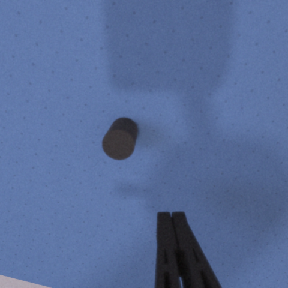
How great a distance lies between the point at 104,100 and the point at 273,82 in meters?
0.097

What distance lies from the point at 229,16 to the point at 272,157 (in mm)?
88

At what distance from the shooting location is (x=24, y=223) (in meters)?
0.157

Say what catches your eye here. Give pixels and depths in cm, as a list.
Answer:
- cap (121, 139): 10.2 cm

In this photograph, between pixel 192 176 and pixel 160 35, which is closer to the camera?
pixel 160 35

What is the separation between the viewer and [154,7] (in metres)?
0.101

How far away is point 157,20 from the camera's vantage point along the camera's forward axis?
0.103 metres

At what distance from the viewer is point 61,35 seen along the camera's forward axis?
0.108m

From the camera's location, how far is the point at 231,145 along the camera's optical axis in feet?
0.418

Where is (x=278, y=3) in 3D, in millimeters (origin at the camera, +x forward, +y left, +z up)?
(98, -67, 70)

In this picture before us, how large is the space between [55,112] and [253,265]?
0.194m

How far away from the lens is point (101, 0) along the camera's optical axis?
0.332 ft

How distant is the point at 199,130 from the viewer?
0.124 metres

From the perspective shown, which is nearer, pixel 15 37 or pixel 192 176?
pixel 15 37

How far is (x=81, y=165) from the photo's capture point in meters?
0.136

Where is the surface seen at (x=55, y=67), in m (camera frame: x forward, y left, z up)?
(0.114, 0.049, 0.043)

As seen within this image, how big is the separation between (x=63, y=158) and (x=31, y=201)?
0.148 feet
